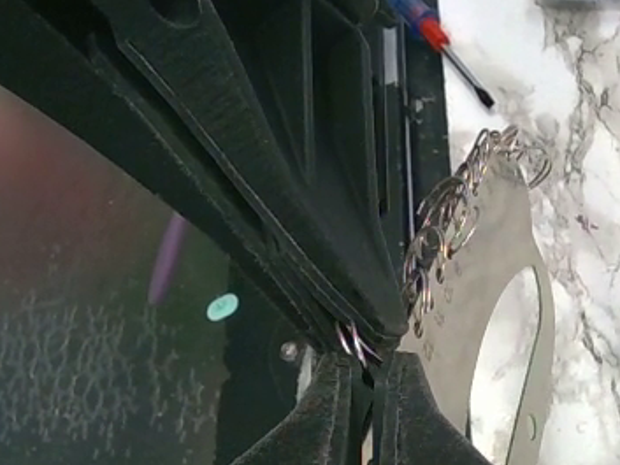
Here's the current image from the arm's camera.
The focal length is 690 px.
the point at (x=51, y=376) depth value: 508 mm
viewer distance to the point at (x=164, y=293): 496 mm
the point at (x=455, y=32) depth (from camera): 497 mm
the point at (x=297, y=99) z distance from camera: 152 mm
